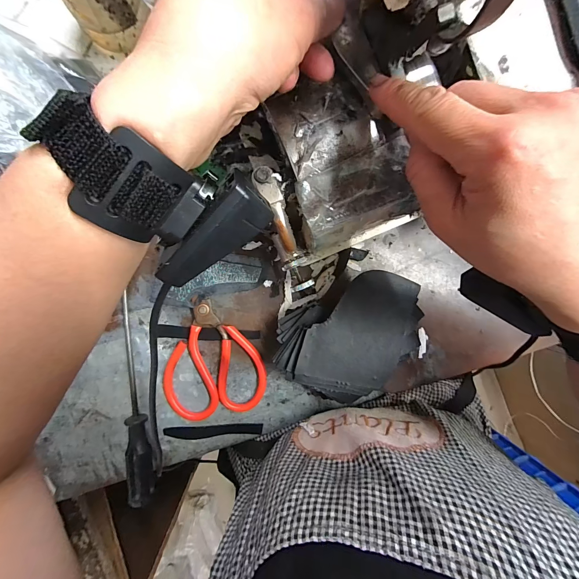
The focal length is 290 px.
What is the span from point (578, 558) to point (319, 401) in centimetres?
21.7

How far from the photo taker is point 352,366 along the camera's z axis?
0.912ft

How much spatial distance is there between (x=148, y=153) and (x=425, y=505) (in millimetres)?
219

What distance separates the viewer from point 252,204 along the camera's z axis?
14.8 centimetres

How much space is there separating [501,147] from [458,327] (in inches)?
10.67

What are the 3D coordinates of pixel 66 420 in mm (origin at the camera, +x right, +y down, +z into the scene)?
(-241, 142, 316)

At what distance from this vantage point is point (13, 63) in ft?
0.626

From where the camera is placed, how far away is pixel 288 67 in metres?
0.123

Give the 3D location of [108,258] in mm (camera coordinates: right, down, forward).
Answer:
(-73, -12, 117)

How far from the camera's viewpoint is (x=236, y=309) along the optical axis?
321 millimetres

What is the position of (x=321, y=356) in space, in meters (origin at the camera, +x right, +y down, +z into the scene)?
(0.030, 0.063, 0.275)

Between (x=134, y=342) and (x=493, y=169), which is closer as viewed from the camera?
(x=493, y=169)

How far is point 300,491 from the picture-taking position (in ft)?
0.622

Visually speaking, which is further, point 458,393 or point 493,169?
point 458,393

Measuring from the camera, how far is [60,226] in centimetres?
10.2

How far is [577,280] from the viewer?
12.8 centimetres

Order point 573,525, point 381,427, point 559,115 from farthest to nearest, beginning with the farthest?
point 381,427, point 573,525, point 559,115

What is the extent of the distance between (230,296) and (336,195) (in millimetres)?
176

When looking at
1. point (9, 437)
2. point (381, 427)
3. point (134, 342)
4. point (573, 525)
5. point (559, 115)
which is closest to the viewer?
point (559, 115)

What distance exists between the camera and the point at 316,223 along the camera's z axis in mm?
197

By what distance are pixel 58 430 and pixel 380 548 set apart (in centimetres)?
34.1

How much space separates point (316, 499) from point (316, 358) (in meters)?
0.115
